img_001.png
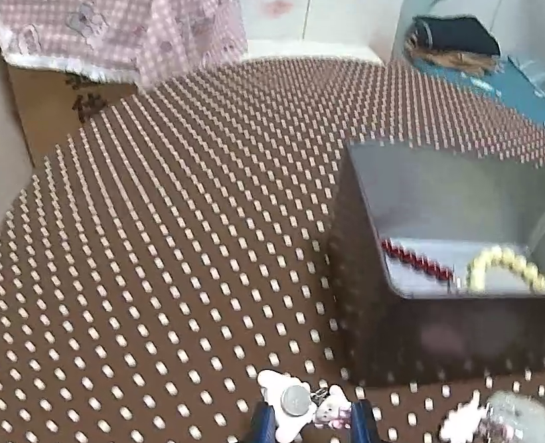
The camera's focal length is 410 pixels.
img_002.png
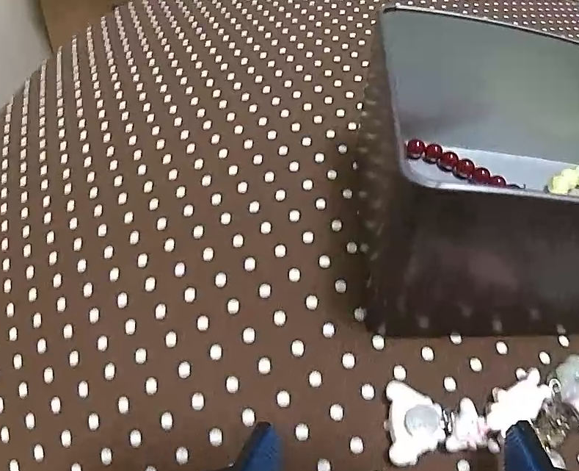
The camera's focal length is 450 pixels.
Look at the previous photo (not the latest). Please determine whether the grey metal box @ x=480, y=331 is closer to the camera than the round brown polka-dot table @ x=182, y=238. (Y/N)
Y
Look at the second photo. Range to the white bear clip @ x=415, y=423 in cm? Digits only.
11.8
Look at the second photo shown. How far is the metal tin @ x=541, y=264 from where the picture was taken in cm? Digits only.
10.6
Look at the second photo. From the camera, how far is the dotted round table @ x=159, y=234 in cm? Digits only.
17.4
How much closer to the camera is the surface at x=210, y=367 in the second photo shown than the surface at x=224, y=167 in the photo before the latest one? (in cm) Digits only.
15.7
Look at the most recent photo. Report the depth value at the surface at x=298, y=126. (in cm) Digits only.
21.3
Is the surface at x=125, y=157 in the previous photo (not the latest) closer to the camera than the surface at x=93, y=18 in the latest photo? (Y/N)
Y
